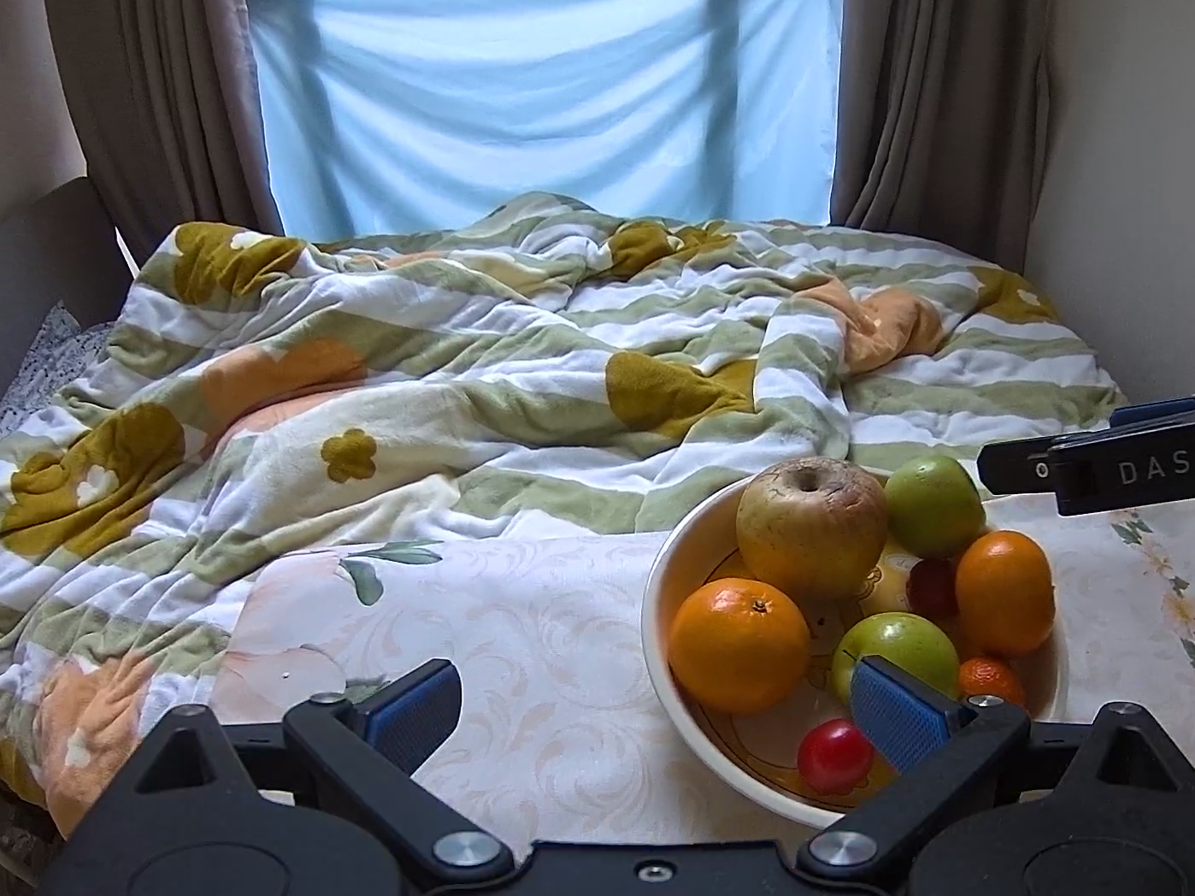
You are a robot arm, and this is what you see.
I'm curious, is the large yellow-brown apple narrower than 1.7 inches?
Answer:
No
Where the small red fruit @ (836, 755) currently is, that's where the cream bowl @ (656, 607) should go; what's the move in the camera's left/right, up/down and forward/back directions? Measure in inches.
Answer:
2.7 inches to the right; 2.0 inches down; 1.9 inches back
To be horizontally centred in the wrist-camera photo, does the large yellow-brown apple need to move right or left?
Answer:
Left
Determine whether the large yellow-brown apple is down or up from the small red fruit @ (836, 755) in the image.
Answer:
Up
